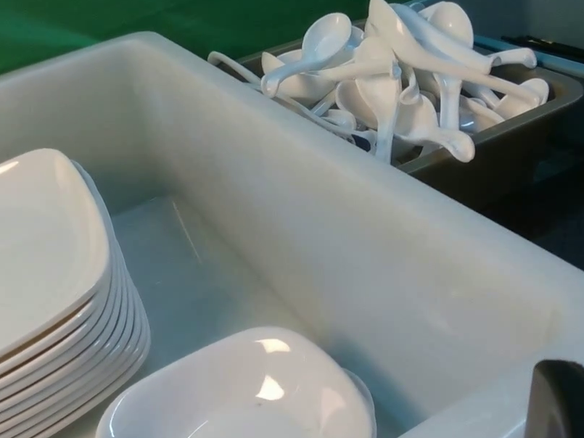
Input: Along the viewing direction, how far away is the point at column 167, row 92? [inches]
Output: approximately 21.9 inches
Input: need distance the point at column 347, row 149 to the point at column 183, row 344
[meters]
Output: approximately 0.200 meters
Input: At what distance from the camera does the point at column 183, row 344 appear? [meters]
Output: approximately 0.459 meters
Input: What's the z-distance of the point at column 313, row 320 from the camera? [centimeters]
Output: approximately 43.4 centimeters
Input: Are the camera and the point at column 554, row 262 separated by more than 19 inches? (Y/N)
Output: N
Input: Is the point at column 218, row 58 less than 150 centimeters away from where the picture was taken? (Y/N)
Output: Y
